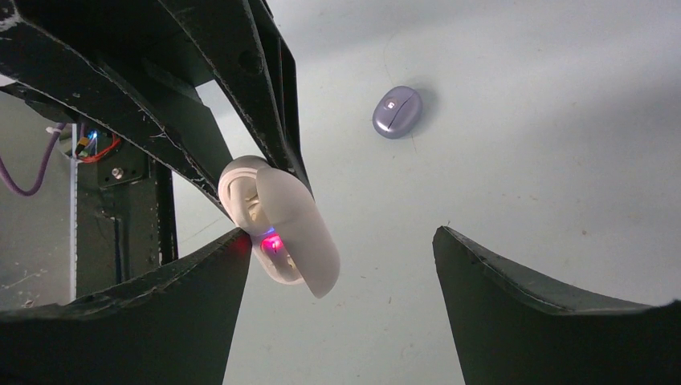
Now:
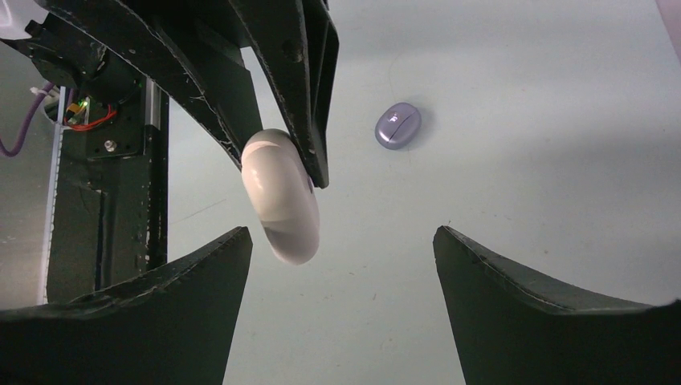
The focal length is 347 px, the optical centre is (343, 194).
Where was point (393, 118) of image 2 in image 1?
[390, 104]
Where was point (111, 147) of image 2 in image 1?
[118, 175]
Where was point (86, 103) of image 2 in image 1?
[95, 135]
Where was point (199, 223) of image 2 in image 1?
[206, 239]
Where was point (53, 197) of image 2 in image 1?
[74, 229]
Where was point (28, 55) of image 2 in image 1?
[22, 98]
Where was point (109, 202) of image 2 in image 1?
[123, 227]
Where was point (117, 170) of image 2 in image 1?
[127, 195]
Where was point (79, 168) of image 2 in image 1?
[94, 198]
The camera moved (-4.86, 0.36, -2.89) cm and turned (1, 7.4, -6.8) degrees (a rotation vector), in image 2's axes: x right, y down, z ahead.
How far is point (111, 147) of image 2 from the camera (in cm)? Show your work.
In image 1: (118, 175)
Lens distortion: small
Corrected for the turn = (118, 175) rotated by (-1, -7.4, 6.8) degrees = (53, 148)
Shift in x = 53 - 111 = -58 px
Pixels from centre = 53 - 343 = -290 px
Depth = (focal length * move right - pixels from centre * move ahead) / shift = (347 * (-4.86) - (-290) * (-2.89)) / (-58) = (-1686.42 - 838.1) / (-58) = -2524.52 / (-58) = 43.5 cm
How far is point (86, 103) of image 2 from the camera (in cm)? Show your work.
In image 1: (95, 135)
Lens distortion: small
Corrected for the turn = (95, 135) rotated by (-1, -7.4, 6.8) degrees = (31, 100)
Shift in x = 31 - 86 = -55 px
Pixels from centre = 31 - 343 = -312 px
Depth = (focal length * move right - pixels from centre * move ahead) / shift = (347 * (-4.86) - (-312) * (-2.89)) / (-55) = (-1686.42 - 901.68) / (-55) = -2588.1 / (-55) = 47.1 cm
